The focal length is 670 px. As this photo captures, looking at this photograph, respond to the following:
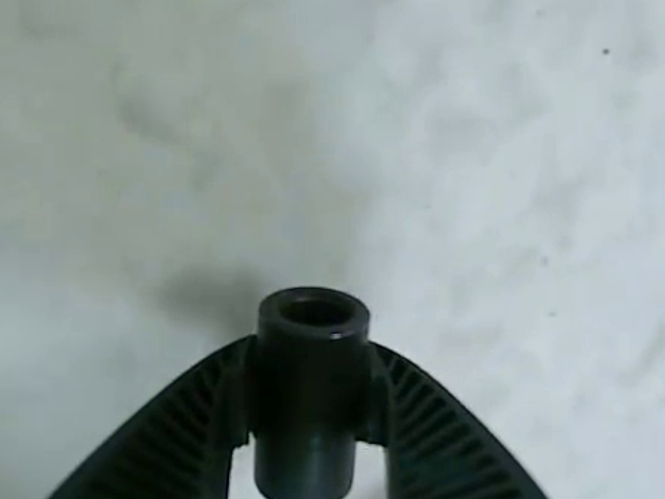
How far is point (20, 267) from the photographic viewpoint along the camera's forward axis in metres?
0.136

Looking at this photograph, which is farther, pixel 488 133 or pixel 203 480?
pixel 488 133

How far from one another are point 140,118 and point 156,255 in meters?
0.027

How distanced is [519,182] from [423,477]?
0.072 m

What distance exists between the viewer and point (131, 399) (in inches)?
5.64

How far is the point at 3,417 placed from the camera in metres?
0.142

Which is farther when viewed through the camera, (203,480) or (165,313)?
(165,313)

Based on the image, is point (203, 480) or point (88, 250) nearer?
point (203, 480)

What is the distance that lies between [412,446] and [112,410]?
75 millimetres

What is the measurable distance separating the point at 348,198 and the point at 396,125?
1.7 cm

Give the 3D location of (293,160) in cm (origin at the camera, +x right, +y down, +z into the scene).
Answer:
(-0.8, -1.8, 13.6)

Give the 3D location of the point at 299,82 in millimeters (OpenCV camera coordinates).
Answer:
(-6, -32, 133)

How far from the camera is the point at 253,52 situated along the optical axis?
13.1 centimetres

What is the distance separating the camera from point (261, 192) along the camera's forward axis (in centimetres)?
13.6

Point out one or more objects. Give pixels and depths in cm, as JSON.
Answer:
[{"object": "black sleeve", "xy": [311, 420], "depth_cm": 11.6}]

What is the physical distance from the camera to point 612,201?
0.468ft

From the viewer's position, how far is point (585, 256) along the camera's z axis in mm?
145

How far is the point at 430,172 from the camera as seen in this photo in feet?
0.454
